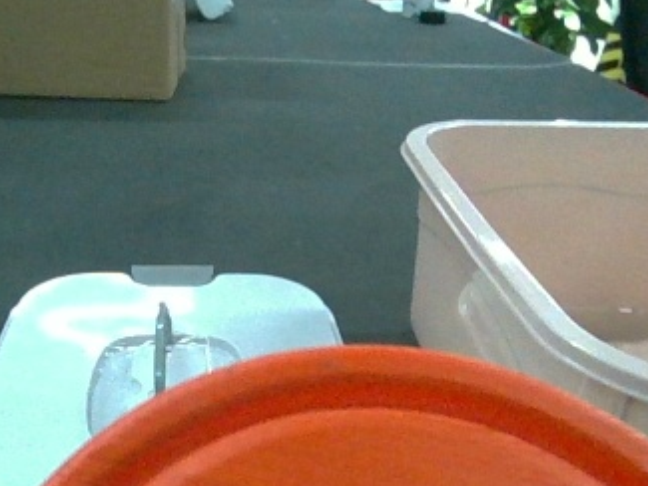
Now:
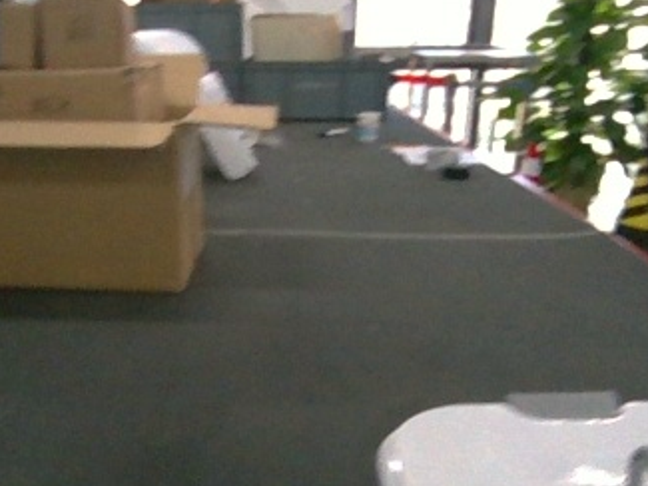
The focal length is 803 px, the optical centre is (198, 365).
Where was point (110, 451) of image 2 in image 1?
[112, 210]
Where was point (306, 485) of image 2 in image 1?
[300, 232]
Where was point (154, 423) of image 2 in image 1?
[152, 191]
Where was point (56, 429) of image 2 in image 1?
[58, 195]
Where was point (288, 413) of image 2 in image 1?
[279, 185]
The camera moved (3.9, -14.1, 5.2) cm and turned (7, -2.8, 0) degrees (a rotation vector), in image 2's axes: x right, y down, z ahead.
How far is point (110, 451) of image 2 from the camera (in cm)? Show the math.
Match in image 1: (112, 210)
Lens distortion: small
With the camera's turn undone = (112, 210) rotated by (-7, 2.8, 0) degrees = (153, 310)
Disparity in y = 310 - 451 = -141 px
Pixels from centre = 310 - 365 = -55 px
Depth = (focal length · move down - pixels from centre · move ahead) / disparity = (803 · (-14.1) - (-55) · 5.2) / (-141) = (-11322.3 - (-286)) / (-141) = -11036.3 / (-141) = 78.3 cm
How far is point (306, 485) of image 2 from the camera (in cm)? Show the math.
Match in image 1: (300, 232)
Lens distortion: small
With the camera's turn undone = (300, 232) rotated by (-7, 2.8, 0) degrees = (339, 331)
Disparity in y = 331 - 485 = -154 px
Pixels from centre = 331 - 365 = -34 px
Depth = (focal length · move down - pixels from centre · move ahead) / disparity = (803 · (-14.1) - (-34) · 5.2) / (-154) = (-11322.3 - (-176.8)) / (-154) = -11145.5 / (-154) = 72.4 cm
